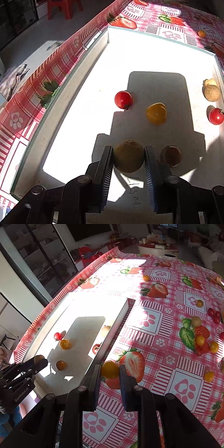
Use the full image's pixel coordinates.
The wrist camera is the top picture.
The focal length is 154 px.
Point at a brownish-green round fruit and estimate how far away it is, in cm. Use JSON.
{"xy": [128, 155], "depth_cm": 10.6}
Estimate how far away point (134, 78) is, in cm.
22.2
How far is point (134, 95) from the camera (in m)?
0.20
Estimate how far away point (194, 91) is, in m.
0.22
